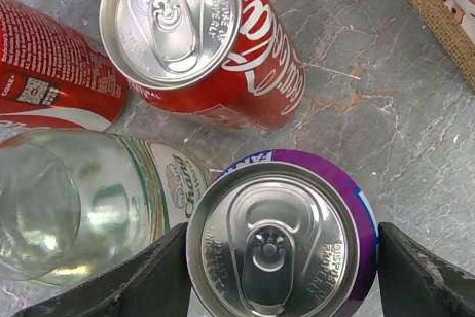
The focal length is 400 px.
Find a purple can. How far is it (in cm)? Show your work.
Location: (282, 232)
Opposite edges: (187, 245), (376, 245)
Size in pixels = 376 - 187 = 189 px
Physical size ~ 6.0 cm
Distance from the camera = focal length * physical size / size in pixels = 400 * 6.0 / 189 = 12.7 cm
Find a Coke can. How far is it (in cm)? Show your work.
Location: (195, 36)
Opposite edges: (129, 78), (270, 6)
Size in pixels = sqrt((270 - 129)**2 + (78 - 6)**2) = 158 px
Physical size ~ 5.8 cm
Distance from the camera = focal length * physical size / size in pixels = 400 * 5.8 / 158 = 14.7 cm
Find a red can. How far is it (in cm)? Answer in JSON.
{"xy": [31, 72], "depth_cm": 18.7}
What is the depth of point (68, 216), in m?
0.140
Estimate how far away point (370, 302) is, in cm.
23.9
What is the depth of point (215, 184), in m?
0.129
